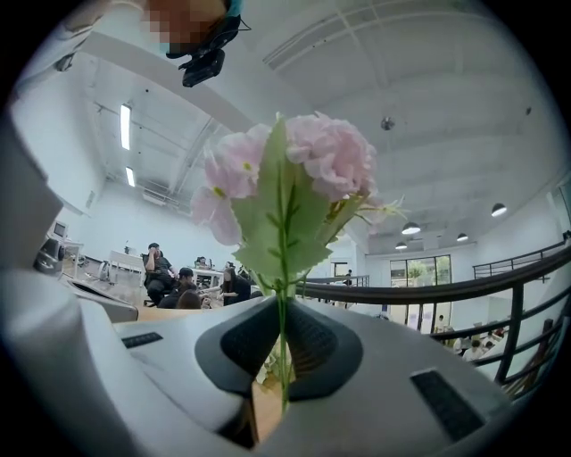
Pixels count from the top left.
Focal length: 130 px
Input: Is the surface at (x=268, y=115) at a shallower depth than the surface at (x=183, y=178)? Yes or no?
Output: Yes.
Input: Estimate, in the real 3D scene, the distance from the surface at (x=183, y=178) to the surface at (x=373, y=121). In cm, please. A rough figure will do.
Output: 504 centimetres.
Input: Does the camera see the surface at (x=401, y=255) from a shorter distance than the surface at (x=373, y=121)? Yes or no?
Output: No.
